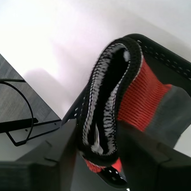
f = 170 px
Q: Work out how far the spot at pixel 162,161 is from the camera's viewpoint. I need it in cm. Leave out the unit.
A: 6.0
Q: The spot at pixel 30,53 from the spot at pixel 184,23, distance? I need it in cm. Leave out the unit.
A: 30.5
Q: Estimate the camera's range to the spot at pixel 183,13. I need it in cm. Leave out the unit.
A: 27.0
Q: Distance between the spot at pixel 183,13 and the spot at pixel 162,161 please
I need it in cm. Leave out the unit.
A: 28.1
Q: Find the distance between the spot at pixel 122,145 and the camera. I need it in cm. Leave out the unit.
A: 9.2
